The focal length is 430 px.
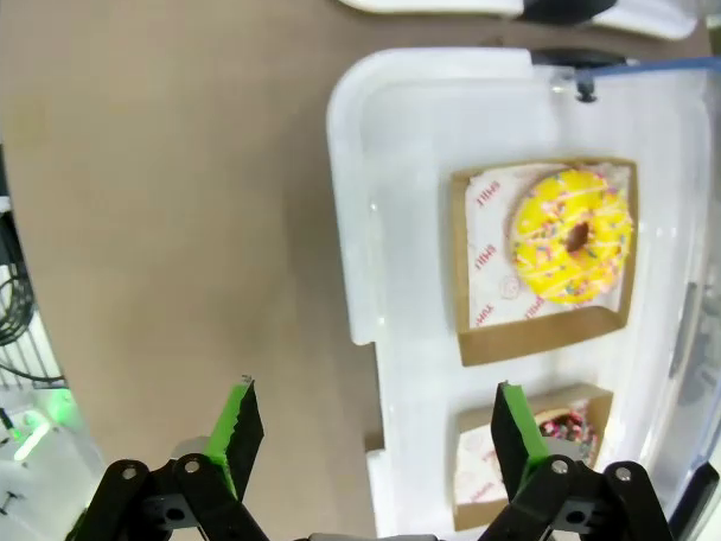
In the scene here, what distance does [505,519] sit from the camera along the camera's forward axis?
0.074 metres

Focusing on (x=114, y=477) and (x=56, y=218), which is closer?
(x=114, y=477)

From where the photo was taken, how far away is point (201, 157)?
0.829ft

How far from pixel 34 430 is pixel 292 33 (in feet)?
1.817

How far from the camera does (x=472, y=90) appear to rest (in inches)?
9.57

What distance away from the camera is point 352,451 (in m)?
0.336

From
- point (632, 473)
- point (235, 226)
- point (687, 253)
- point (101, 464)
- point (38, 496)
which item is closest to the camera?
point (632, 473)

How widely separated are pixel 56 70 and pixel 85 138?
0.190ft

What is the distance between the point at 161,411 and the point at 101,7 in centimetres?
30.4

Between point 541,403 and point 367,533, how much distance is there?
0.217 metres

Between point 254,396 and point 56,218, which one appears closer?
point 254,396

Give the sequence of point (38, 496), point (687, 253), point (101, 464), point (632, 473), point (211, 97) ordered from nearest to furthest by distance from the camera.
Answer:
point (632, 473) → point (211, 97) → point (687, 253) → point (38, 496) → point (101, 464)

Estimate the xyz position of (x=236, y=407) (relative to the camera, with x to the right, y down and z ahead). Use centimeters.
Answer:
(-3.7, 4.1, 12.2)

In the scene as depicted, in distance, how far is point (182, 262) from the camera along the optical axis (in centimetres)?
27.2

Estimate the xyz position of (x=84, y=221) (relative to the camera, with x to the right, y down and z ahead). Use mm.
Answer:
(-191, -35, 255)

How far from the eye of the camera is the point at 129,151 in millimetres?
245

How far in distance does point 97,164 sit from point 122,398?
18.3 cm

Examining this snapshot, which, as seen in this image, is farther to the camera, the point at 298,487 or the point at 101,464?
the point at 101,464

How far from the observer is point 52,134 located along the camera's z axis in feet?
0.766

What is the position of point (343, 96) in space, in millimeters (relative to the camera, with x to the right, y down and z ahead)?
(-9, -96, 225)

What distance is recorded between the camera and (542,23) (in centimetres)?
23.9

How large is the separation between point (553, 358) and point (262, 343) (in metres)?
0.229

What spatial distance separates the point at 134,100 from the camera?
0.773 feet
